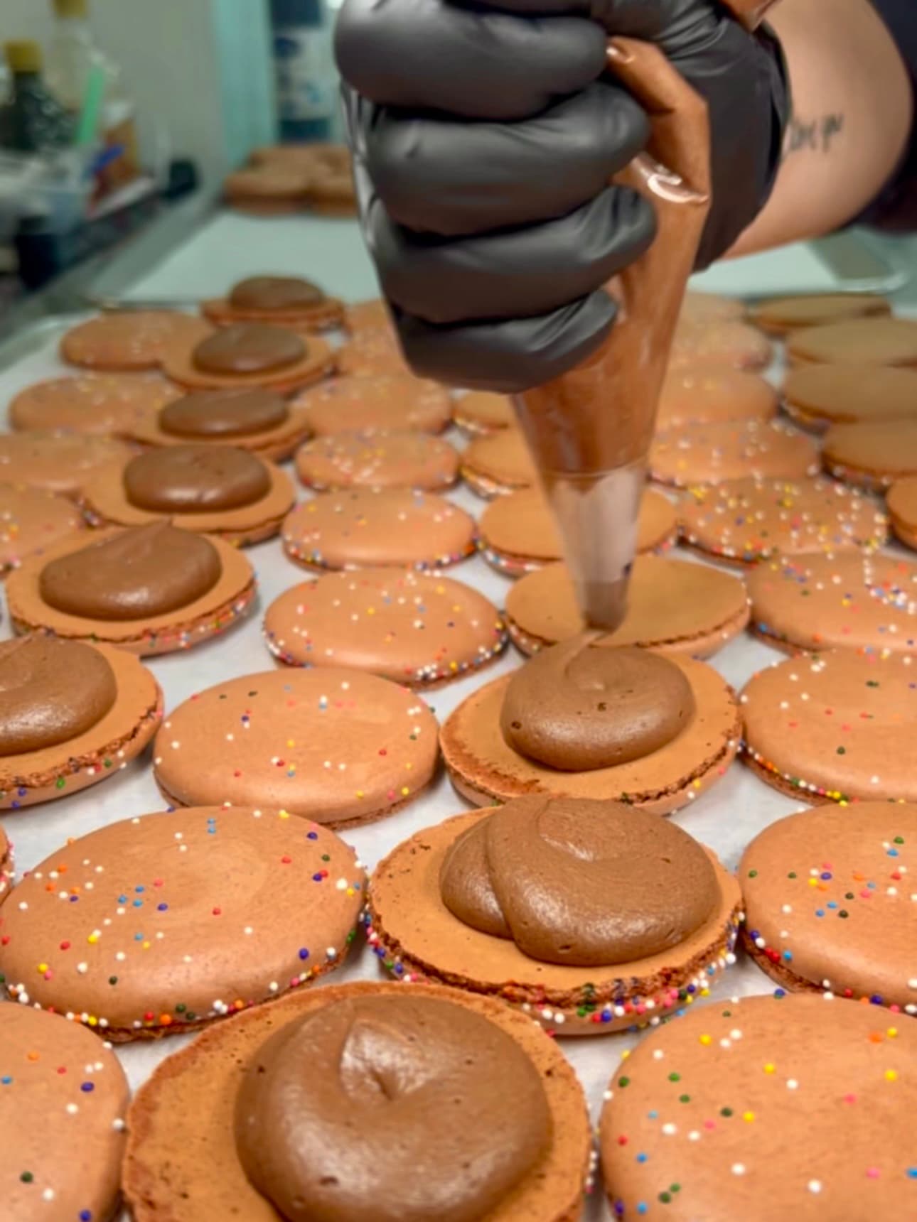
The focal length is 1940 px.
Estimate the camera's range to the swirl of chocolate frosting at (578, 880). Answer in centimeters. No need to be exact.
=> ~26 centimetres
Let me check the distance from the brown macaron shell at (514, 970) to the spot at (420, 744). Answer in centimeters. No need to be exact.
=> ~6 centimetres
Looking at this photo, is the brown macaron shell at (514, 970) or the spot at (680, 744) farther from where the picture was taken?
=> The spot at (680, 744)
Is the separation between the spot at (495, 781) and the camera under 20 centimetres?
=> Nope
